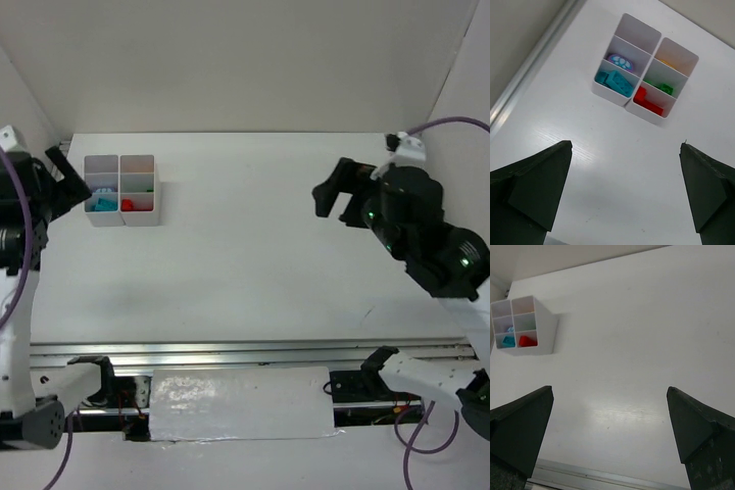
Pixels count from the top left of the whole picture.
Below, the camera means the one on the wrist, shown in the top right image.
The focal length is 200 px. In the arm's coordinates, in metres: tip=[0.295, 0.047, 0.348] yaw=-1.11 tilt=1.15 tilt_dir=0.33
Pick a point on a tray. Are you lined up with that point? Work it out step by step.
Tray: pixel (608, 94)
Going straight down, the gripper lands at: (589, 165)
Error right in the image ≈ 0.030 m
Error up in the image ≈ 0.160 m
Image right, in the arm's axes = (cos(yaw), sin(yaw)) = (cos(-1.11), sin(-1.11)) = (0.445, -0.896)
Image up, in the arm's axes = (-sin(yaw), cos(yaw)) = (0.896, 0.445)
Move = error right × image right + error up × image up = 0.030 × (0.445, -0.896) + 0.160 × (0.896, 0.445) = (0.157, 0.044) m
Goal = tip + move = (0.295, 0.047) + (0.157, 0.044) = (0.452, 0.091) m
Distance to move = √(0.157² + 0.044²) = 0.163 m
Lined up (within 0.02 m)? 0.163 ≥ 0.02, so no
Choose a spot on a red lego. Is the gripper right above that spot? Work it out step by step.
Red lego: pixel (646, 102)
Going straight down, the gripper lands at: (589, 165)
Error right in the image ≈ 0.130 m
Error up in the image ≈ 0.156 m
Image right, in the arm's axes = (cos(yaw), sin(yaw)) = (cos(-1.11), sin(-1.11)) = (0.445, -0.896)
Image up, in the arm's axes = (-sin(yaw), cos(yaw)) = (0.896, 0.445)
Move = error right × image right + error up × image up = 0.130 × (0.445, -0.896) + 0.156 × (0.896, 0.445) = (0.198, -0.047) m
Goal = tip + move = (0.295, 0.047) + (0.198, -0.047) = (0.493, 0.000) m
Distance to move = √(0.198² + (-0.047)²) = 0.204 m
Lined up (within 0.02 m)? 0.204 ≥ 0.02, so no
